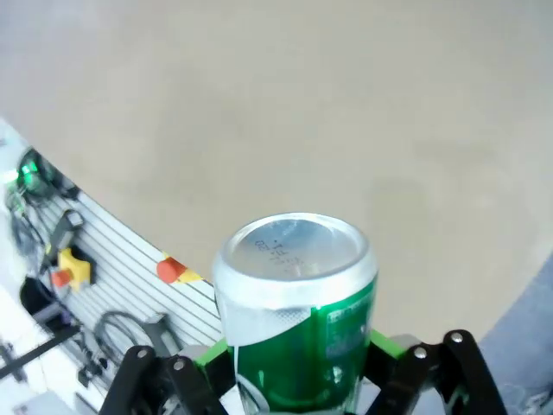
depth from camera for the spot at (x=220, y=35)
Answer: 0.296 meters
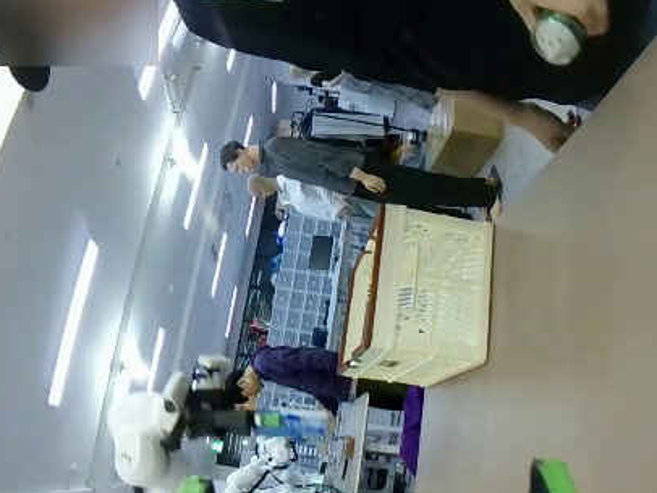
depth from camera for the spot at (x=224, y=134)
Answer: 5.221 meters
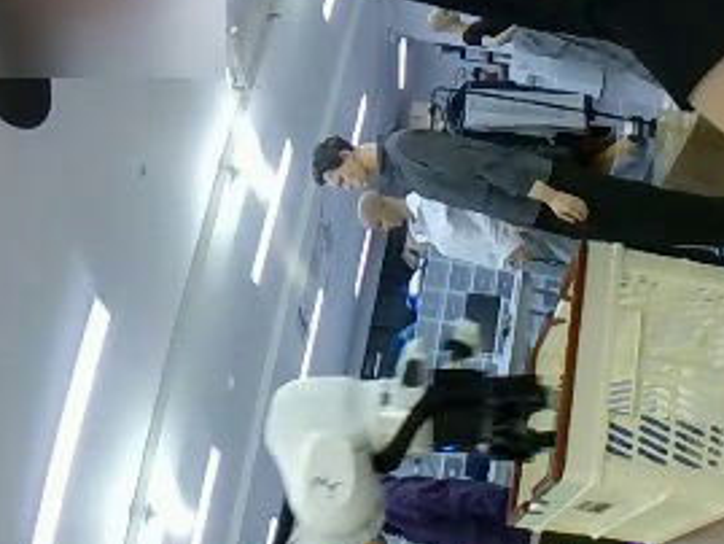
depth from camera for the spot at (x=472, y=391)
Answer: 1.020 meters
